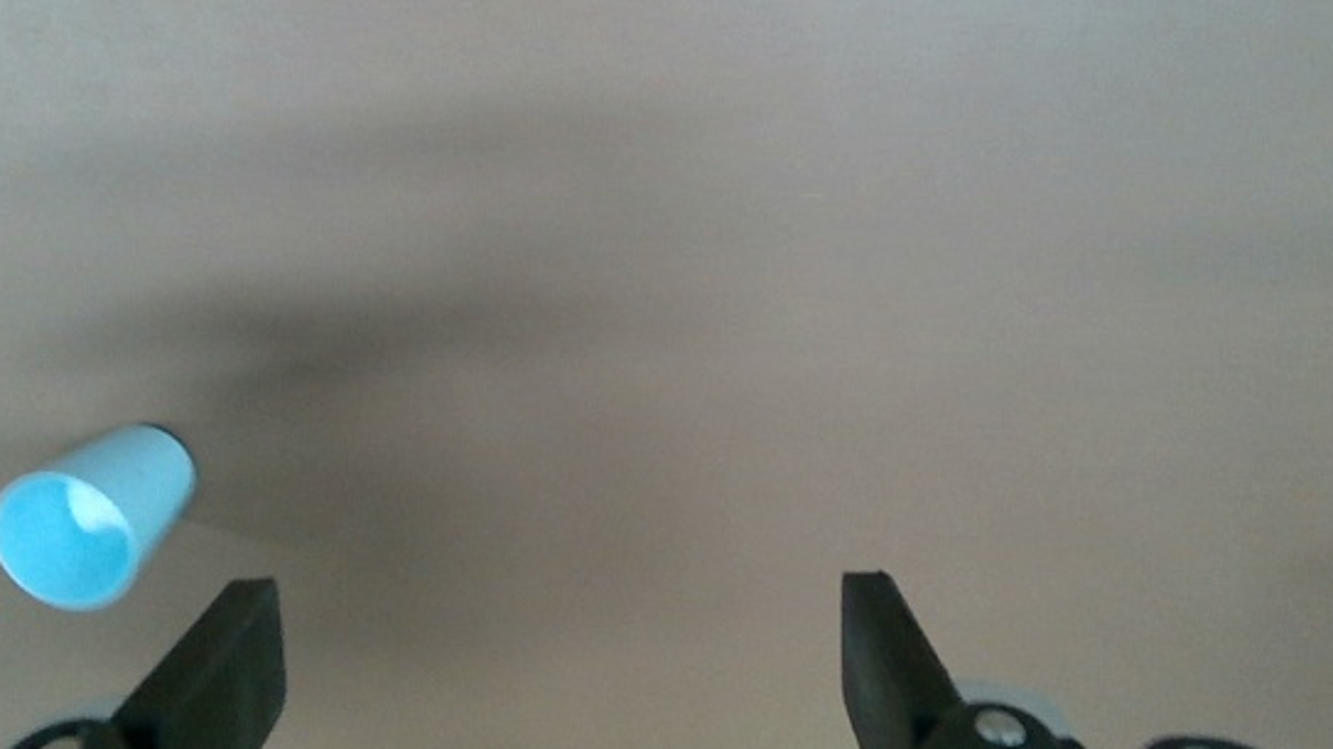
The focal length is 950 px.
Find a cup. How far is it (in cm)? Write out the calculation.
Position in the image: (79, 524)
Opposite edges: (68, 455), (130, 584)
Span in pixels = √((130 - 68)² + (584 - 455)²) = 143 px
True span ≈ 7.5 cm
Distance from the camera = focal length · true span / span in pixels = 950 · 7.5 / 143 = 49.8 cm
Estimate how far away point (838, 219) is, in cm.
49.6
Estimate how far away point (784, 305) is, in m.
0.509
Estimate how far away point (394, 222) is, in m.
0.512
